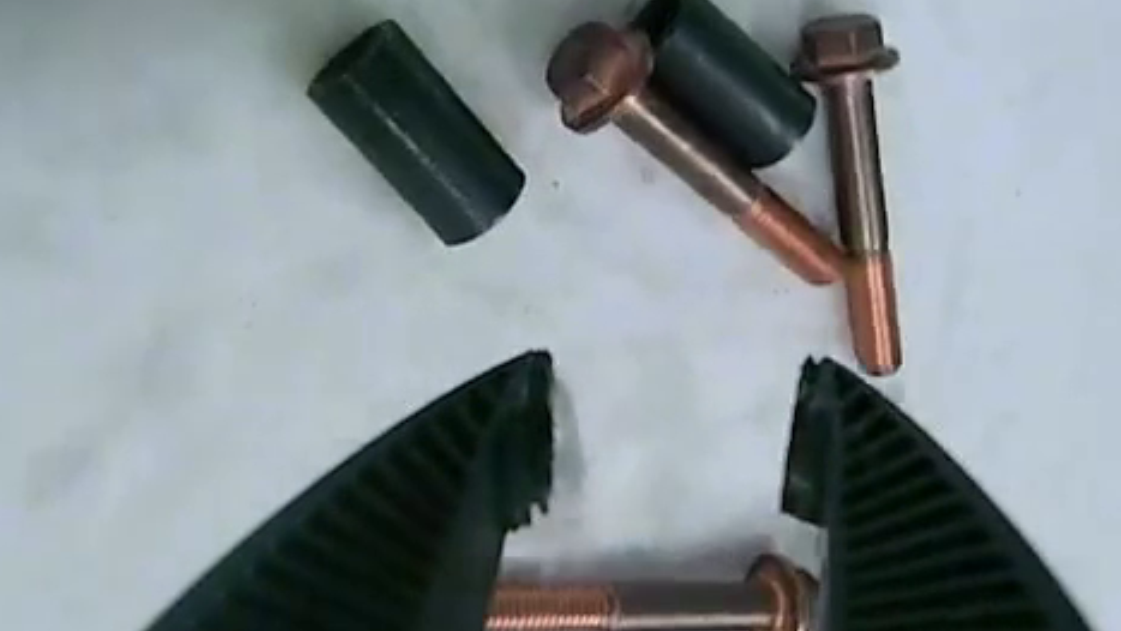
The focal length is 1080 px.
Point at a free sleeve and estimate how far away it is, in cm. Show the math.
Position in the image: (418, 130)
Edges: (341, 48), (499, 222)
Apparent size = sqrt((499 - 341)**2 + (222 - 48)**2) = 235 px
Physical size ~ 3.7 cm
Depth = focal length * physical size / apparent size = 1080 * 3.7 / 235 = 17.0 cm
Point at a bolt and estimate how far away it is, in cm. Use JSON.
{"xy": [649, 610], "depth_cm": 21.1}
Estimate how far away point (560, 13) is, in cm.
19.3
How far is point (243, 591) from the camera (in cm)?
9.1
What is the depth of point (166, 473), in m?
0.174
